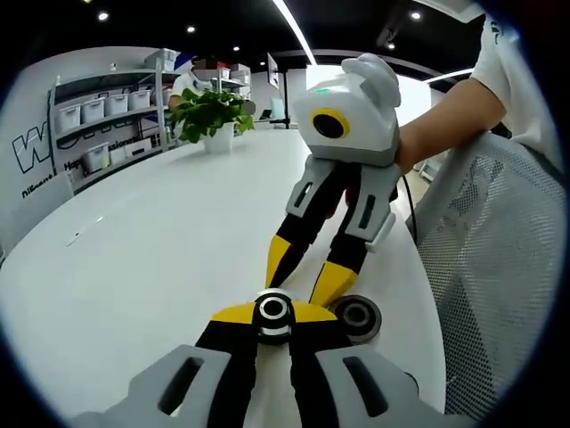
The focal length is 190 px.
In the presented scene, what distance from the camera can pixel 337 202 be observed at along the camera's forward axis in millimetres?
183

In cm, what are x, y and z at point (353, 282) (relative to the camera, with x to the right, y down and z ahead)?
(5.2, 4.6, 12.3)

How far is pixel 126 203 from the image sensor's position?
1.105 feet

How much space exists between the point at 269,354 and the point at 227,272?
3.67 inches

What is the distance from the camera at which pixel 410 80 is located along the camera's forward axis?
3.377 m

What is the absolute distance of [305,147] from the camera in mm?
783

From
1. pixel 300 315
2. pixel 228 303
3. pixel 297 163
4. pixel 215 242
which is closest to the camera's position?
pixel 300 315

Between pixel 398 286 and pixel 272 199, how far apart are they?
0.773ft

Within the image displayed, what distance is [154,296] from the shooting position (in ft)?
0.465

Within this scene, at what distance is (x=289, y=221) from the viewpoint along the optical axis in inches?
6.48

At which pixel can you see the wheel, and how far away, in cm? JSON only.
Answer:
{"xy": [273, 308], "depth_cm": 12.6}

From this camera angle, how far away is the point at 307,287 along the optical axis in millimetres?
160

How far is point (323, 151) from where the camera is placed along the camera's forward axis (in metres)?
0.150

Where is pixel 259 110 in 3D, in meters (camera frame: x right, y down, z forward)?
(-0.629, -3.145, 4.859)

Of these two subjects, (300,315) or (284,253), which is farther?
(284,253)

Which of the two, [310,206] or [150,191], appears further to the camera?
[150,191]

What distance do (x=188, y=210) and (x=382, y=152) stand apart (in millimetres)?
292

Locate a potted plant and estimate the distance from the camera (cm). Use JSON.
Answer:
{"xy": [207, 111], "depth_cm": 60.6}

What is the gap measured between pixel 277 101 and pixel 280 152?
1.580m
